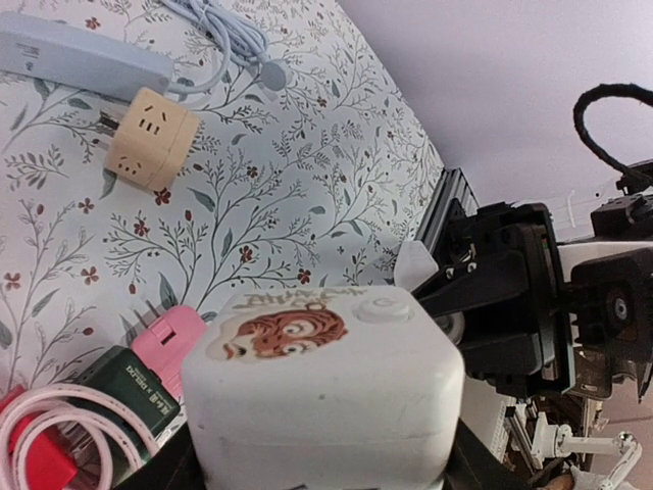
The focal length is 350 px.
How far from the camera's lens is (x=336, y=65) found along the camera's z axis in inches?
20.25

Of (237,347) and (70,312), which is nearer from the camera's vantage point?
(237,347)

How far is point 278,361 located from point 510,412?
2.912 feet

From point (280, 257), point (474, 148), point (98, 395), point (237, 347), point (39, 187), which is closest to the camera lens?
point (237, 347)

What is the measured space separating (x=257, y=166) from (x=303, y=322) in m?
0.30

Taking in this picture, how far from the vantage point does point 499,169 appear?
74.0cm

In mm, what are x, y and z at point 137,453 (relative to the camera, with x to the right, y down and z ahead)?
(-102, 118, 148)

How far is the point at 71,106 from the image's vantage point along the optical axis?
0.750ft

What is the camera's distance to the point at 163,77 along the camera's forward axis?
9.90 inches

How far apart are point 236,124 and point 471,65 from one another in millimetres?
521

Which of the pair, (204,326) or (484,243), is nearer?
(484,243)

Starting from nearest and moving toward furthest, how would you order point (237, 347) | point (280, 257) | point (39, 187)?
point (237, 347)
point (39, 187)
point (280, 257)

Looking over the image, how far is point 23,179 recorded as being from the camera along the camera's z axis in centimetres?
19.4

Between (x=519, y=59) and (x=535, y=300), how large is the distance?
24.90 inches

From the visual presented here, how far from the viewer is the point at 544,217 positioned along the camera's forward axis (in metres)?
0.15

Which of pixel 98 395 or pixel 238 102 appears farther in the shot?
pixel 238 102

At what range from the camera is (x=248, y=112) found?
1.204 ft

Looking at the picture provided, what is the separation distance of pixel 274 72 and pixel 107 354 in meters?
0.33

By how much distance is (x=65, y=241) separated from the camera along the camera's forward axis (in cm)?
21.3

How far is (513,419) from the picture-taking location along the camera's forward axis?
2.283ft

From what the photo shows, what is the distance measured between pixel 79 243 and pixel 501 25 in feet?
2.40

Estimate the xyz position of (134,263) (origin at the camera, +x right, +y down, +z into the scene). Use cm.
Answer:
(-15.1, 1.9, 24.9)

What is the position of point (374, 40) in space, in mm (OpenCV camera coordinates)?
(108, -418, 643)
